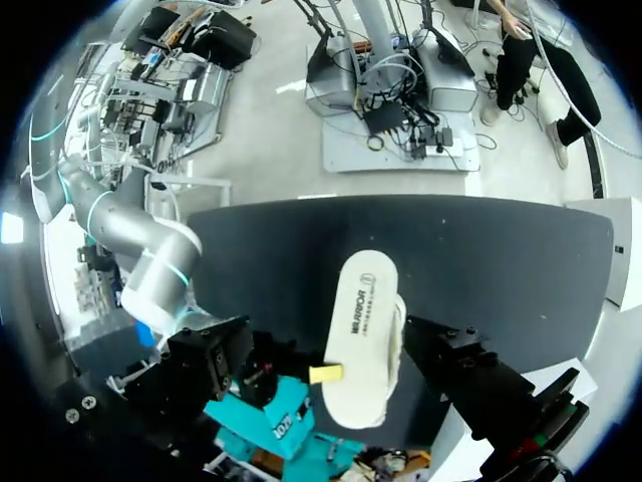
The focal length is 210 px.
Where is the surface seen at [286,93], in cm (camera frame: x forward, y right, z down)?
(116.1, -28.9, -105.8)

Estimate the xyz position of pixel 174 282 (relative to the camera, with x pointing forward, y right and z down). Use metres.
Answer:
(0.258, -0.235, 0.054)

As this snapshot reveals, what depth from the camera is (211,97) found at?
121.4 centimetres

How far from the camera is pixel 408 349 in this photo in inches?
3.74

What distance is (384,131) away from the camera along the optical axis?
0.896 meters

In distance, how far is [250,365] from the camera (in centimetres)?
21.1

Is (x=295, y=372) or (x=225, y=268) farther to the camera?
(x=225, y=268)

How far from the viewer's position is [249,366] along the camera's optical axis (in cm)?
21.0

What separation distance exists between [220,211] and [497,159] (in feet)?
4.076

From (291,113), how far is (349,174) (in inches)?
23.54

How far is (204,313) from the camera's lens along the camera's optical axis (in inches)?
12.22

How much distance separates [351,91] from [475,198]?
0.774 m

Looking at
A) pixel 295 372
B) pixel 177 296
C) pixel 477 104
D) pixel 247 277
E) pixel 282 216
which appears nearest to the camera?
pixel 295 372

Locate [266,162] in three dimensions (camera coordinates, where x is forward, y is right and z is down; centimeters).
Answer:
(128.4, -41.0, -56.5)

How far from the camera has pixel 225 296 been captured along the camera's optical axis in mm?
520

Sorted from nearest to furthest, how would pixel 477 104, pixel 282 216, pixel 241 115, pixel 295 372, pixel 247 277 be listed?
pixel 295 372, pixel 282 216, pixel 247 277, pixel 477 104, pixel 241 115

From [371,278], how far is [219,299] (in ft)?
1.592

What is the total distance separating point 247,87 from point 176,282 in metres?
1.761

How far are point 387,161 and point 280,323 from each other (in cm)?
85.4

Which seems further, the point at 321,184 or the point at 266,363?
the point at 321,184

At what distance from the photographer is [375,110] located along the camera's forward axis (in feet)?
2.822

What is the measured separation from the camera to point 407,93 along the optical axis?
763mm
